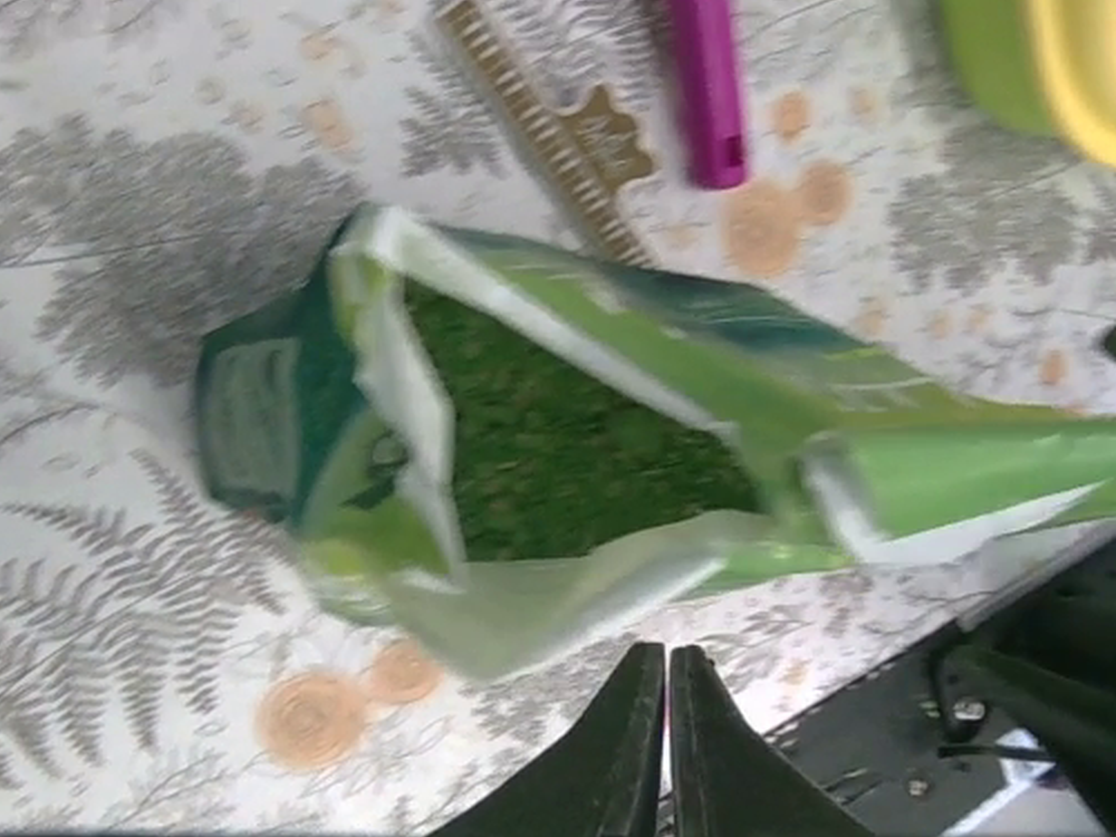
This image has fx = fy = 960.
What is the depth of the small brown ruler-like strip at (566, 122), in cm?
39.2
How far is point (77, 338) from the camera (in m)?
0.32
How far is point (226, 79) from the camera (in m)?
0.33
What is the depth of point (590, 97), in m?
0.39
